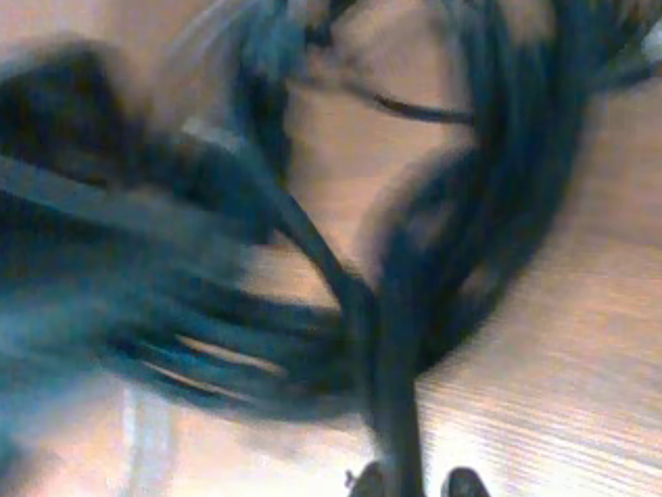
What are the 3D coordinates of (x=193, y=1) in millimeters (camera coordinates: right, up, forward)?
(-116, 214, 611)

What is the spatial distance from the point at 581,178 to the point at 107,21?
724mm

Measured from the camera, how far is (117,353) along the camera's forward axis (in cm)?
12.1

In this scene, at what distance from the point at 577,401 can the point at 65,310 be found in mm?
162

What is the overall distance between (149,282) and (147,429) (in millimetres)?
414

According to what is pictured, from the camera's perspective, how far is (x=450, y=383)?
26.2 centimetres

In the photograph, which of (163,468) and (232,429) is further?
(163,468)

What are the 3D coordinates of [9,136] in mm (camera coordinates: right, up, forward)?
(-80, 28, 186)

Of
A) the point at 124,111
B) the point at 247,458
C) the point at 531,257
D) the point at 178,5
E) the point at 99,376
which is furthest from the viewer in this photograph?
the point at 178,5

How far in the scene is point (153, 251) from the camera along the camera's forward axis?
4.86 inches

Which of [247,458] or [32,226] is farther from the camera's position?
[247,458]

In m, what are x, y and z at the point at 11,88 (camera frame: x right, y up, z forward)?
(-0.082, 0.042, 0.191)

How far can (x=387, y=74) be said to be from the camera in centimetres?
34.2

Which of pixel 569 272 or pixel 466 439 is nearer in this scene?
pixel 569 272

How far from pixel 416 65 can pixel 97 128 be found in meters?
0.168

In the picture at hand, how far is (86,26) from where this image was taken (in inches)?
32.04

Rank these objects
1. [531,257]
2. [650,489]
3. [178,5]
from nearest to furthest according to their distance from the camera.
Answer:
1. [650,489]
2. [531,257]
3. [178,5]

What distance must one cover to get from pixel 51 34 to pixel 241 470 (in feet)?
1.976

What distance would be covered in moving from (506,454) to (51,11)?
2.448 ft

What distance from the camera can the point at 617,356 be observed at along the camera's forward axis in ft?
0.667

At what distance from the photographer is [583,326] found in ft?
0.708

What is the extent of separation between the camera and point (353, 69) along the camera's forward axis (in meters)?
0.369

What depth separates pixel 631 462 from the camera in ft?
0.630
